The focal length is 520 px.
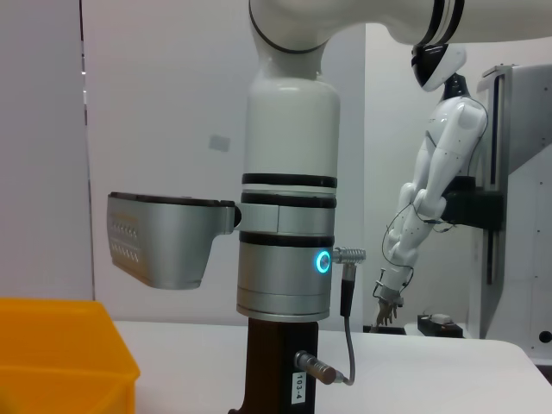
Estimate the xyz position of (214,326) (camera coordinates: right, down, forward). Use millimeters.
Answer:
(-80, 168, 754)

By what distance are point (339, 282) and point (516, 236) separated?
135.3 centimetres

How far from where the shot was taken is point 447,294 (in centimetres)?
246.7

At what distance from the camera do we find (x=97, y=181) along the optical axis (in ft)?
2.586

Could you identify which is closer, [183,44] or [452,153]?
[183,44]

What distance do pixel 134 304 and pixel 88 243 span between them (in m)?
0.115

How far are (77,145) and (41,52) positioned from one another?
13.7 cm

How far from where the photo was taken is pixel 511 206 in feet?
6.069

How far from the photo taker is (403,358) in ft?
2.065

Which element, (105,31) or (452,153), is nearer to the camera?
(105,31)

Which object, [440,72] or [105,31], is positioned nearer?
[105,31]

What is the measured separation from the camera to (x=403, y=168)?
95.28 inches

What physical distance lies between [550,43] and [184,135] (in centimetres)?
210.5

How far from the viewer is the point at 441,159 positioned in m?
1.778

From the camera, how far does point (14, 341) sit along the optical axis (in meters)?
0.463

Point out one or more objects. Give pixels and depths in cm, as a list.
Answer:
- yellow bin [60, 348]: 45.8 cm

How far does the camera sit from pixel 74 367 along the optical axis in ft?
1.506

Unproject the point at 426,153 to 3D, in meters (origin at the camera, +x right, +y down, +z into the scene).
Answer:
(0.611, -0.220, 2.062)
